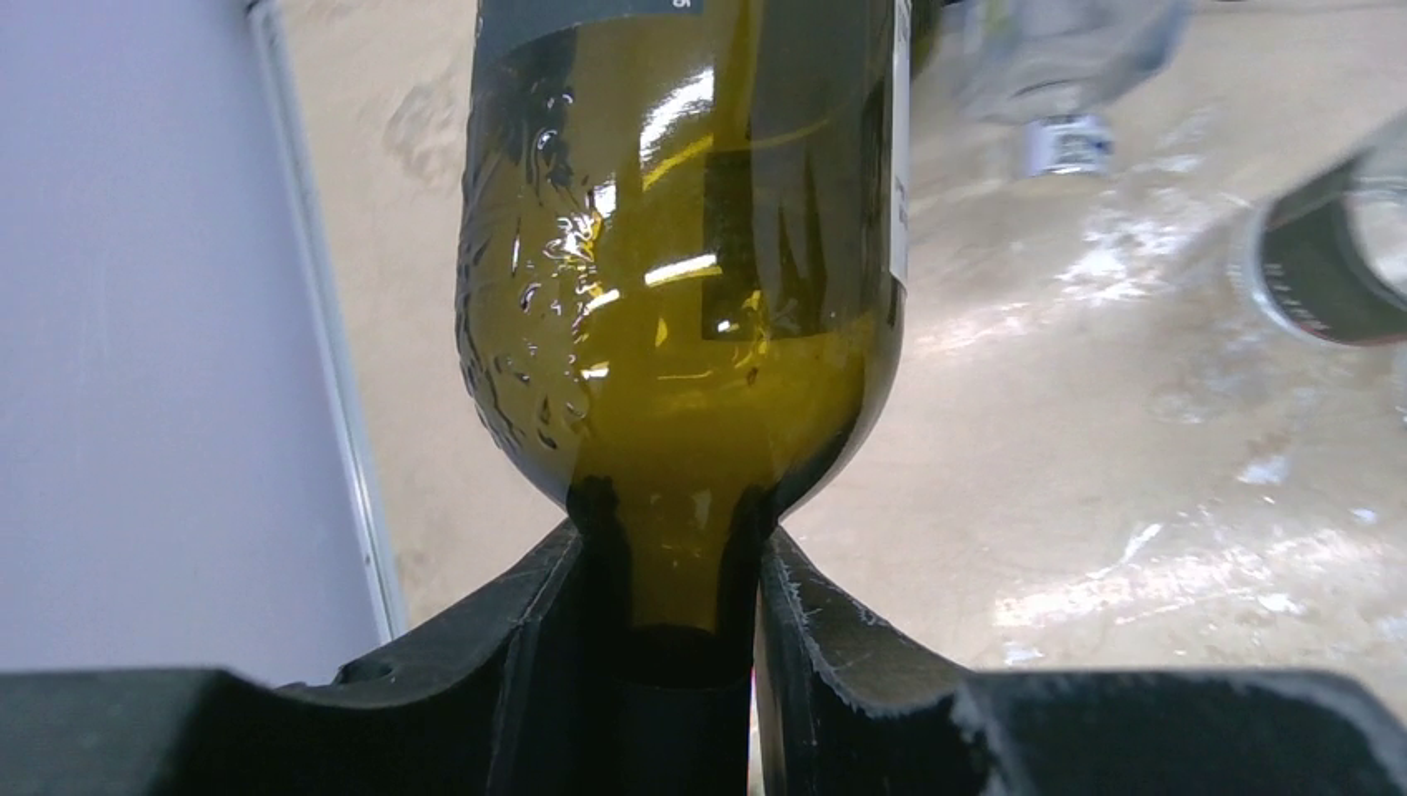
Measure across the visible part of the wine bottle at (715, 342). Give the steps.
Actual span ≈ 7.4 cm
Edge pixels: (458, 338), (897, 346)
Span in the image = √((897 - 458)² + (346 - 338)²) = 439 px
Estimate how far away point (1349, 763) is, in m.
0.031
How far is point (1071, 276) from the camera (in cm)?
39.8
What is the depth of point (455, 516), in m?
0.507
